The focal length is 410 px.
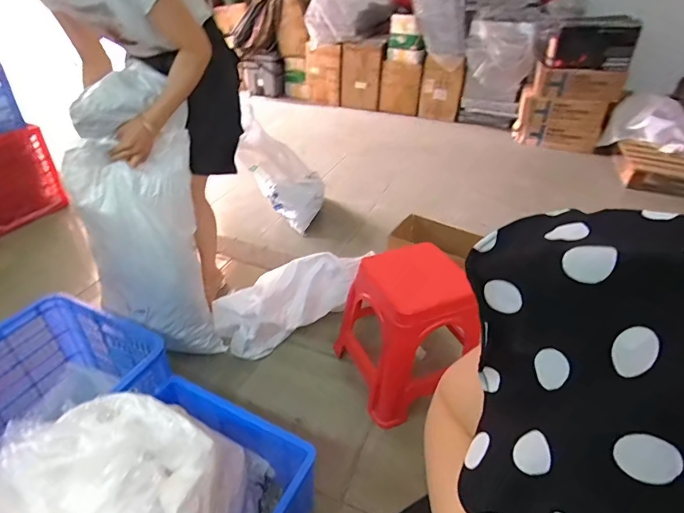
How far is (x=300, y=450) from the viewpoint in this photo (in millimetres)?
874

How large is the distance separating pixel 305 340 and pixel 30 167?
1536 mm

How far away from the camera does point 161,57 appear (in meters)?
1.07

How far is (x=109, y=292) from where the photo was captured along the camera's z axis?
4.032ft

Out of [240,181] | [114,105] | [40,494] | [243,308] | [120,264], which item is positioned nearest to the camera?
[40,494]

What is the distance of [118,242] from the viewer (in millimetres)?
1074

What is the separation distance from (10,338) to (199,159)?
0.72 meters

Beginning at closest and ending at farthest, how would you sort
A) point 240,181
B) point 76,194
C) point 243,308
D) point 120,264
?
point 76,194 < point 120,264 < point 243,308 < point 240,181

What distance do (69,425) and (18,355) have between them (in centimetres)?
58.3

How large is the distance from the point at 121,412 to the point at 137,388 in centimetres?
16.8

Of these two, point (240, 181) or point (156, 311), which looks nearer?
point (156, 311)

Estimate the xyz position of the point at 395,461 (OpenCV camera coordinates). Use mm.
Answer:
(131, 501, 1006)

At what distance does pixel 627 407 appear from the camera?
0.501 feet

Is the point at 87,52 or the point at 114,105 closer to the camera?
the point at 114,105

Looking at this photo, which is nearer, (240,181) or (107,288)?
(107,288)

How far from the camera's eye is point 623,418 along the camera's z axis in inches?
6.01

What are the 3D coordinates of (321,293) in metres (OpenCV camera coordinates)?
(-0.067, 0.122, 1.342)

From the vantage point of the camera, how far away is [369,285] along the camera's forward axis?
113.1 centimetres

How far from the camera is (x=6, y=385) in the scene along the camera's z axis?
1039 millimetres

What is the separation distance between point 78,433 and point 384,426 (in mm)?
759

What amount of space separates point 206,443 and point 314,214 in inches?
55.82

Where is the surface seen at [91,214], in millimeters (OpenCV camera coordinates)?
(-628, -105, 1030)

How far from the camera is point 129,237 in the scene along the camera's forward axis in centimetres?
107.0
